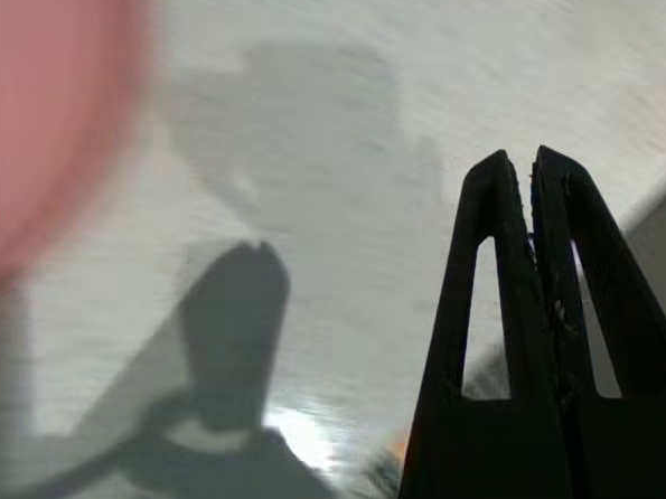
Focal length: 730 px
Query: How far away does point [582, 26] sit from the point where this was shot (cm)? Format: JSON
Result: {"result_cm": 23.6}
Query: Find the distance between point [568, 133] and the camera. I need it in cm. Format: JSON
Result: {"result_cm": 23.0}
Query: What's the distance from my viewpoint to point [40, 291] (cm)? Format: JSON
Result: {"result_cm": 23.0}
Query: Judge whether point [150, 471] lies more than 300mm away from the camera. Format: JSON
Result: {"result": false}
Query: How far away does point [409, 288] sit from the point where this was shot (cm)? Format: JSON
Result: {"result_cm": 24.5}
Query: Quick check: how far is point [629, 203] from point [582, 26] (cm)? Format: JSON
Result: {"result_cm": 6.4}
